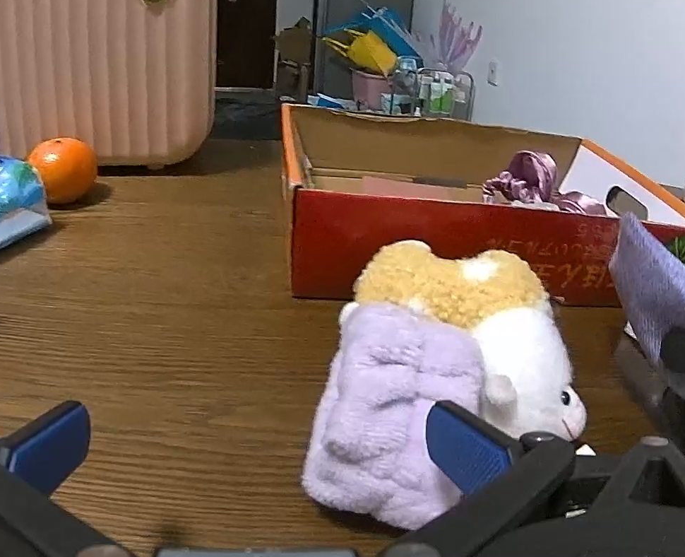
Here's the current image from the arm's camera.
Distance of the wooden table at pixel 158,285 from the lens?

about 0.315 m

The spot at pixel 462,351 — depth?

about 0.199 m

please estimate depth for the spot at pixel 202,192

about 0.450 m

